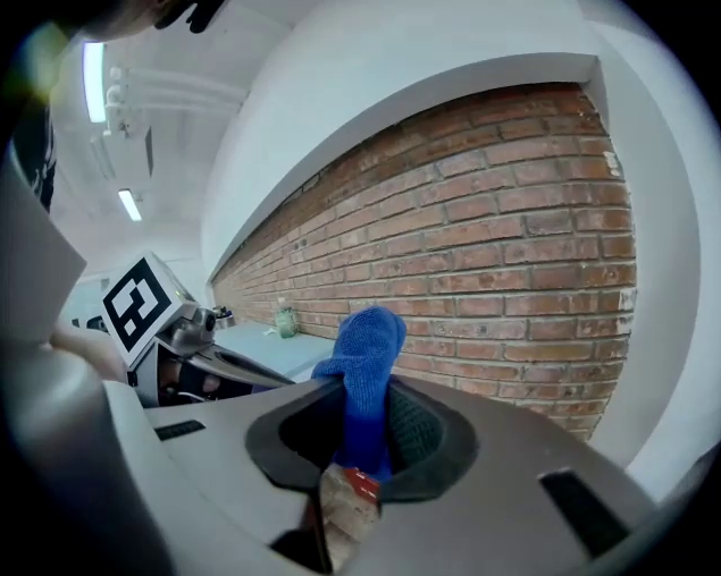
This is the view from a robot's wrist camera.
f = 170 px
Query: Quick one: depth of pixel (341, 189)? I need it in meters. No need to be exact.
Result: I'd estimate 0.59 meters.
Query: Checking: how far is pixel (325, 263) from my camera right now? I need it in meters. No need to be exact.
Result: That's 0.70 meters.
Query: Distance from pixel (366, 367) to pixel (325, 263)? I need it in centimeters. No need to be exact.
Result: I'd say 64 centimeters.
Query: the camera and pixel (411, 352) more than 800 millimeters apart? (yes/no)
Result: No
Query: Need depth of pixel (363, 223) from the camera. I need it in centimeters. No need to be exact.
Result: Its depth is about 55 centimeters.
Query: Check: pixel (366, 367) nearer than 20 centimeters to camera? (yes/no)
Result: Yes
